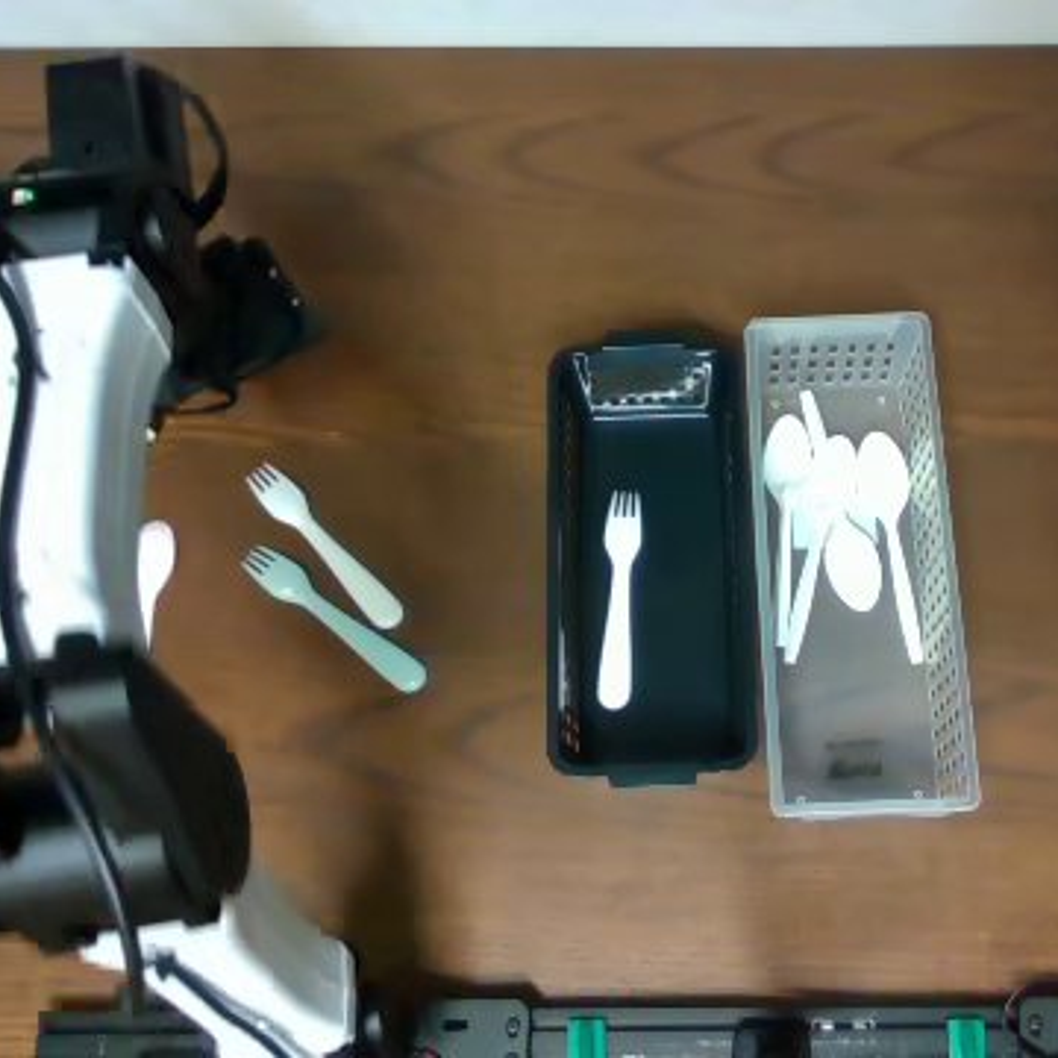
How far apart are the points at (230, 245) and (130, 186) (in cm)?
18.7
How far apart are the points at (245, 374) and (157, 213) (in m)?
0.19
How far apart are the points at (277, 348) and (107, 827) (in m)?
0.35
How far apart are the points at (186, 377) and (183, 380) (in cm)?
0.7
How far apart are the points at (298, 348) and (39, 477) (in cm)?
28.9
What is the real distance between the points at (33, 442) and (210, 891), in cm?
17.4
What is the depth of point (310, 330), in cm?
75.5
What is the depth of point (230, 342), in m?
0.72
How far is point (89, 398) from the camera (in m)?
0.50
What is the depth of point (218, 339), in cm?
69.4
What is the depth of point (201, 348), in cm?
68.1
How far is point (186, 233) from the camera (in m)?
0.59
